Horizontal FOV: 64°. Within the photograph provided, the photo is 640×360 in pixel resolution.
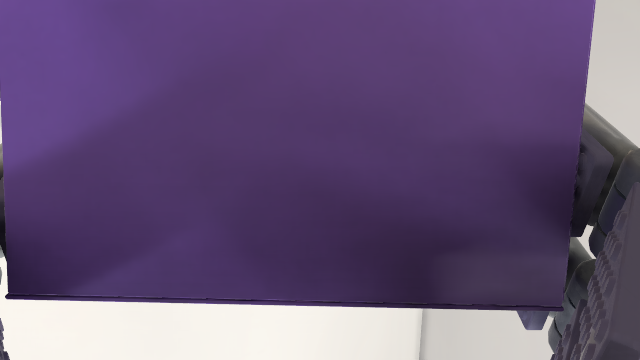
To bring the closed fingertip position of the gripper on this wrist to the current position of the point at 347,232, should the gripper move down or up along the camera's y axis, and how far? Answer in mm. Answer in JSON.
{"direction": "down", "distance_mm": 18}

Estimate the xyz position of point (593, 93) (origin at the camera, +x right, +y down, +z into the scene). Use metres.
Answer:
(0.537, -0.170, 1.003)

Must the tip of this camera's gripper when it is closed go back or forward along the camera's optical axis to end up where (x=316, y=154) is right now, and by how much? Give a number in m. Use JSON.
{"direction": "back", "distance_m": 0.042}

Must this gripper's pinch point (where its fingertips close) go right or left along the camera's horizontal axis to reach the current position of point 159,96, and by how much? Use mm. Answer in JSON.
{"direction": "left", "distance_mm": 21}

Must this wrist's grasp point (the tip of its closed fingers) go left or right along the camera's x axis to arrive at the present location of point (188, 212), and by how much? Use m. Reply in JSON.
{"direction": "left", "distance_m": 0.017}

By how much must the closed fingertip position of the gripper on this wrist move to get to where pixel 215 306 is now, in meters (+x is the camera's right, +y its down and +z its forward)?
(-0.159, 0.208, 0.676)

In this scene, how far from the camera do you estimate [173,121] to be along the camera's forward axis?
86 millimetres

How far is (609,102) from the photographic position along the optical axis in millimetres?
986

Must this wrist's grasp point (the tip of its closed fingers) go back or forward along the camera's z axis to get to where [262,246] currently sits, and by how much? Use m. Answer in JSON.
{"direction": "back", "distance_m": 0.040}

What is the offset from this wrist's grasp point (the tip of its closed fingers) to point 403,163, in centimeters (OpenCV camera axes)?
(2.0, 0.6, -4.1)

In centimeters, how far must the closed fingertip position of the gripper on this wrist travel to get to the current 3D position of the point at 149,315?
66.6

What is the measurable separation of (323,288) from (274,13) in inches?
1.89

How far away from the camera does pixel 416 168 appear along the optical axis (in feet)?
0.29

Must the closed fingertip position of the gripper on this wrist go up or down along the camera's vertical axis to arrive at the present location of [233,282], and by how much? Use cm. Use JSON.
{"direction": "down", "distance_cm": 2.7}

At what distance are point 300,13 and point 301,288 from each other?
0.155 feet

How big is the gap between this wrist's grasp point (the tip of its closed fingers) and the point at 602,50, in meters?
1.05

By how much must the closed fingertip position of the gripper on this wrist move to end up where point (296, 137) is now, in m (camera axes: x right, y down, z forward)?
(0.002, 0.001, -0.043)

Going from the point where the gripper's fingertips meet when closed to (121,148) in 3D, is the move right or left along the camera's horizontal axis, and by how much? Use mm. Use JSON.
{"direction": "left", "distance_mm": 28}

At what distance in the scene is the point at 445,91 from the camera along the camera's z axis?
0.288 feet

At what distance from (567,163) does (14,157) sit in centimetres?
9.5
